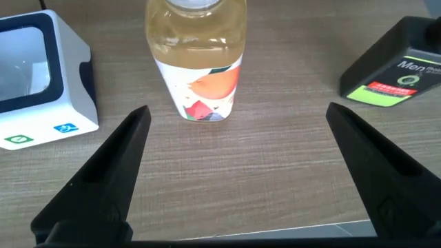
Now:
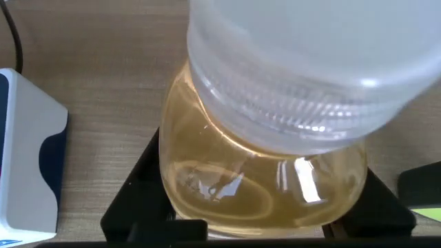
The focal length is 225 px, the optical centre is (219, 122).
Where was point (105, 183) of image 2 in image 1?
[124, 96]
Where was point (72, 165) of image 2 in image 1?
[100, 86]
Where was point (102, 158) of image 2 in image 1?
[120, 79]
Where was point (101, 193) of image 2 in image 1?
[123, 102]
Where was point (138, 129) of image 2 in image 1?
[144, 58]
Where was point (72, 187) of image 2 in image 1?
[104, 100]
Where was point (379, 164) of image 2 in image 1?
[327, 70]
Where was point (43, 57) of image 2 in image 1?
[60, 10]
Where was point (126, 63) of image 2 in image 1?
[127, 9]
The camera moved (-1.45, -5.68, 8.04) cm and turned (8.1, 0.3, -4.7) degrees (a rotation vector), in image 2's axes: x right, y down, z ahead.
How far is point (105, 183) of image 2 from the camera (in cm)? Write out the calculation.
In image 1: (124, 96)
Lens distortion: small
Without the rotation = (124, 96) rotated by (-8.1, -0.3, 4.7) degrees = (125, 120)
Disparity in y = 120 − 183 = -63 px
Pixels from centre = 120 − 122 = -2 px
Depth = (focal length × move down − pixels from centre × move ahead) ÷ disparity = (225 × (-5.68) − (-2) × 8.04) ÷ (-63) = (-1278 − (-16.08)) ÷ (-63) = -1261.92 ÷ (-63) = 20.0 cm
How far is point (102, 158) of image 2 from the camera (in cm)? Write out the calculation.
In image 1: (120, 79)
Lens distortion: small
Without the rotation = (120, 79) rotated by (-8.1, -0.3, 4.7) degrees = (123, 103)
Disparity in y = 103 − 158 = -55 px
Pixels from centre = 103 − 122 = -19 px
Depth = (focal length × move down − pixels from centre × move ahead) ÷ disparity = (225 × (-5.68) − (-19) × 8.04) ÷ (-55) = (-1278 − (-152.76)) ÷ (-55) = -1125.24 ÷ (-55) = 20.5 cm
